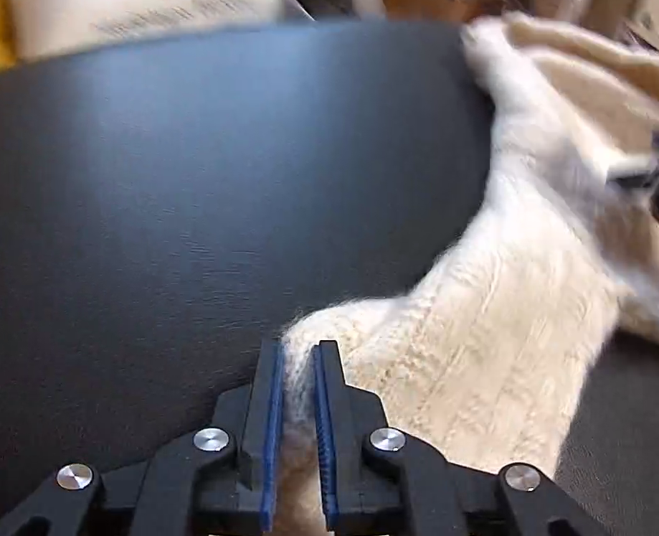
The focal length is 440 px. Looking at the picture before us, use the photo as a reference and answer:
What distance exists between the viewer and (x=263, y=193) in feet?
0.80

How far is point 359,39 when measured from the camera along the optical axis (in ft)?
1.30

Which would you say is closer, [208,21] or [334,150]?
[334,150]

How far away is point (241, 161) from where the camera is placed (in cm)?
25.6

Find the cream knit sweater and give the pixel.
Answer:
(493, 308)

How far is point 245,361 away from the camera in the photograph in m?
0.19

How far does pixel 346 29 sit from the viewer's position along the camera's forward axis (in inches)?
15.91

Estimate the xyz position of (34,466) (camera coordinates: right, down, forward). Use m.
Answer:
(-0.115, 0.083, 0.134)

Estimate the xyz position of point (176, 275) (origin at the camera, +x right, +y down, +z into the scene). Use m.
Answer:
(-0.073, 0.004, 0.202)

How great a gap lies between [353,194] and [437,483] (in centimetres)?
20.2

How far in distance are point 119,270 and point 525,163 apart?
26.6cm

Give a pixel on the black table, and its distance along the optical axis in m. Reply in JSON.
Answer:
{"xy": [92, 201], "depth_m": 0.213}

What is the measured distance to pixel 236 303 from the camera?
0.20 m

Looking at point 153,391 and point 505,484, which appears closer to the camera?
point 505,484

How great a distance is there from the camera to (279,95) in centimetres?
30.4

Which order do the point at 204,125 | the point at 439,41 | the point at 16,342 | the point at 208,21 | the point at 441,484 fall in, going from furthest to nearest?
the point at 208,21, the point at 439,41, the point at 204,125, the point at 16,342, the point at 441,484

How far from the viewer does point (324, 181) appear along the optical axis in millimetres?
261

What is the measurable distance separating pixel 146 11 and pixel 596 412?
32.12 inches

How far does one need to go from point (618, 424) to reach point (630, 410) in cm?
1.6
